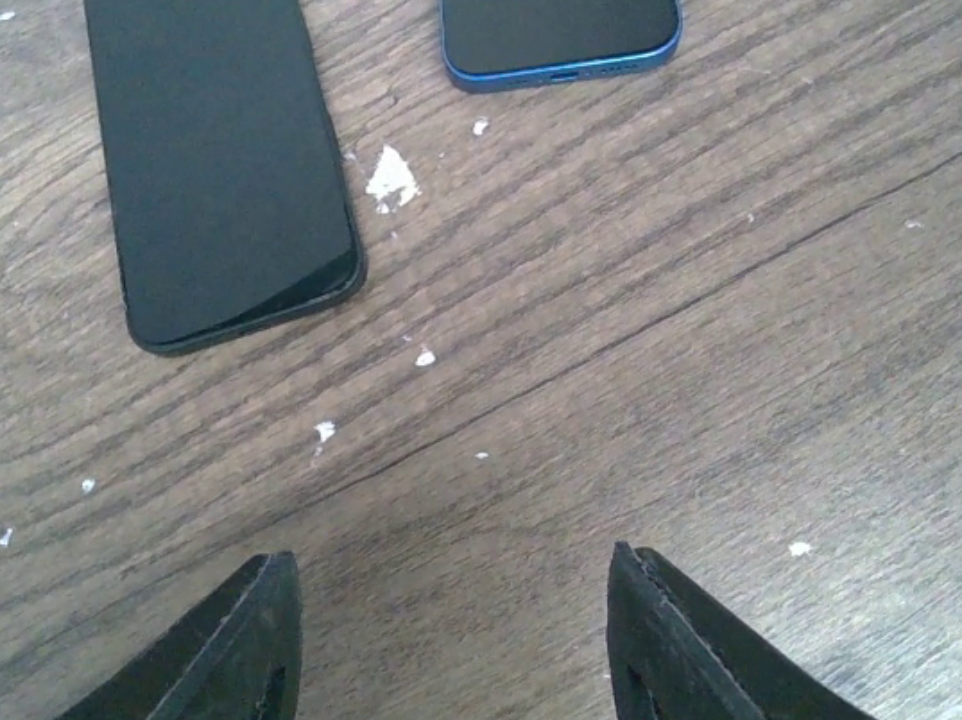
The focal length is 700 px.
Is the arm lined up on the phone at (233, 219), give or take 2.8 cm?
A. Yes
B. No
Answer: B
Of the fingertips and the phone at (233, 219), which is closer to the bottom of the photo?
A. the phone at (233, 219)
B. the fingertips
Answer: B
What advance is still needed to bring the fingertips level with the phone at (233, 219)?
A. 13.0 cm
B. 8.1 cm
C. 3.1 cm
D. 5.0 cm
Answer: A
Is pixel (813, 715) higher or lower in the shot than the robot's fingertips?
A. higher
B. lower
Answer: B
